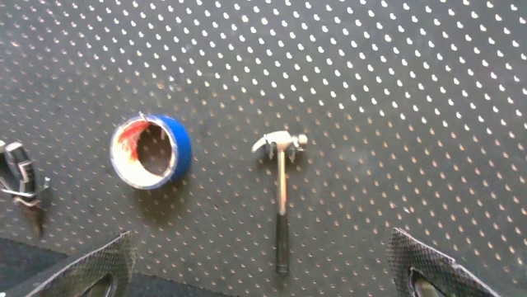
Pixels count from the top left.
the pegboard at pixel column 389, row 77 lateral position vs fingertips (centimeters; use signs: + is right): +15.0
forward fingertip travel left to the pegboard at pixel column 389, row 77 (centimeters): 26.2
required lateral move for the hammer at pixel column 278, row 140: right
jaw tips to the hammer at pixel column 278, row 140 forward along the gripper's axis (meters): 0.221
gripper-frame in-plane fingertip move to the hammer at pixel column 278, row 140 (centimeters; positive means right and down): (+1.6, +7.0)
